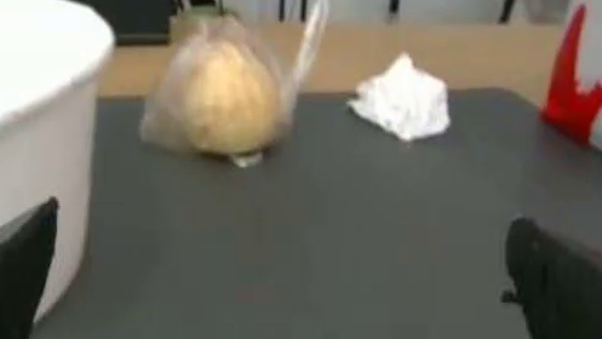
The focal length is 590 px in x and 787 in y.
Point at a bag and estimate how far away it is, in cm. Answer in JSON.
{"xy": [224, 97], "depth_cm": 42.3}
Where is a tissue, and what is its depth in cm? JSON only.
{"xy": [402, 99], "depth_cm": 49.0}
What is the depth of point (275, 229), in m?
0.36
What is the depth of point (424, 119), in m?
0.48
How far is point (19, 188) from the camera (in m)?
0.23
